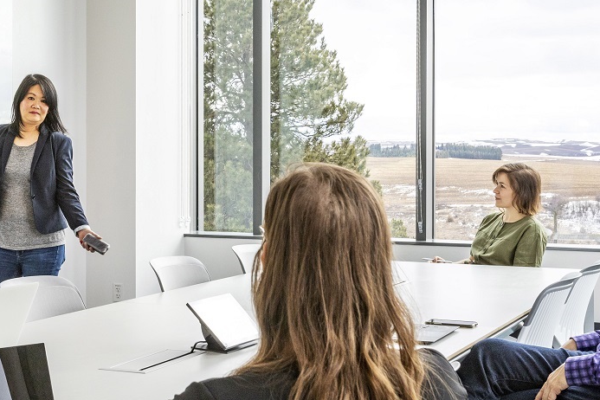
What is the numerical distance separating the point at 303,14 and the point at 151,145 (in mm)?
1359

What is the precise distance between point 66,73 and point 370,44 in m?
1.98

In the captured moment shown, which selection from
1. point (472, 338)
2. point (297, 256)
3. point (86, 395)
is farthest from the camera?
point (472, 338)

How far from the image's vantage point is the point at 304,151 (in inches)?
270

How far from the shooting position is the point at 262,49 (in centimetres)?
682

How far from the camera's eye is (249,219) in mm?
6950

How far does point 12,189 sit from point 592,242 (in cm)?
342

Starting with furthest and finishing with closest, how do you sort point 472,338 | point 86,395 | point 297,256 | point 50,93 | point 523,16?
point 523,16 → point 50,93 → point 472,338 → point 86,395 → point 297,256

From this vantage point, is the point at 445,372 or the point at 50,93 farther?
the point at 50,93

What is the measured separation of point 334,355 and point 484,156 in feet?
16.7

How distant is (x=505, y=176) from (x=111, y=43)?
108 inches

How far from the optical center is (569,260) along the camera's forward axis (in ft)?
20.1

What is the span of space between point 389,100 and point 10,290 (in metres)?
4.52

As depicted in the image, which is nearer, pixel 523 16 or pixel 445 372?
pixel 445 372

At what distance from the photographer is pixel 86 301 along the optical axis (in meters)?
6.56

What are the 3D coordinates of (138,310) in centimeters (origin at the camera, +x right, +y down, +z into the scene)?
(-58, 40, 361)

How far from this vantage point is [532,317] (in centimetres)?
354

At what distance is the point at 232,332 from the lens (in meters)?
2.95

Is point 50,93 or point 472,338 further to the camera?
point 50,93

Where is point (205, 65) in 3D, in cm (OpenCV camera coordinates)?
(-66, -94, 699)

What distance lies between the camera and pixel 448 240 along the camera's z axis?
6492 mm

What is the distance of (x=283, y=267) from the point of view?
156 cm

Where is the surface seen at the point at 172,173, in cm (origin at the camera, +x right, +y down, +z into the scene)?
(-87, -18, 686)
